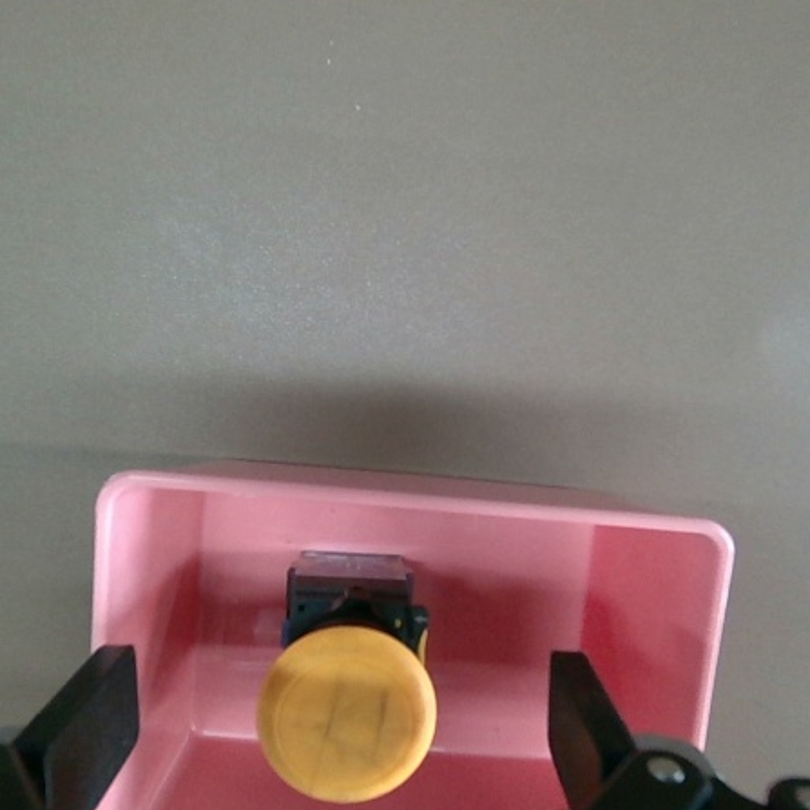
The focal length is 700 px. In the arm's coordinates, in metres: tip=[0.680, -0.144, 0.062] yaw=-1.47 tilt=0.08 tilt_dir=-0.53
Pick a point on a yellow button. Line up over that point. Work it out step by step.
Yellow button: at (347, 711)
Spot straight below the gripper: (349, 667)
Gap right in the picture ≈ 0.000 m
Gap up in the picture ≈ -0.002 m
Picture right, in the arm's axes = (cos(yaw), sin(yaw)) = (cos(-1.47), sin(-1.47)) = (0.101, -0.995)
Picture up, in the arm's axes = (-sin(yaw), cos(yaw)) = (0.995, 0.101)
Move = gap right × picture right + gap up × picture up = 0.000 × (0.101, -0.995) + (-0.002) × (0.995, 0.101) = (-0.002, 0.000) m
Goal = tip + move = (0.680, -0.144) + (-0.002, 0.000) = (0.678, -0.144) m
Distance to move = √((-0.002)² + 0.000²) = 0.002 m
Already lined up (within 0.02 m)? 0.002 < 0.02, so yes
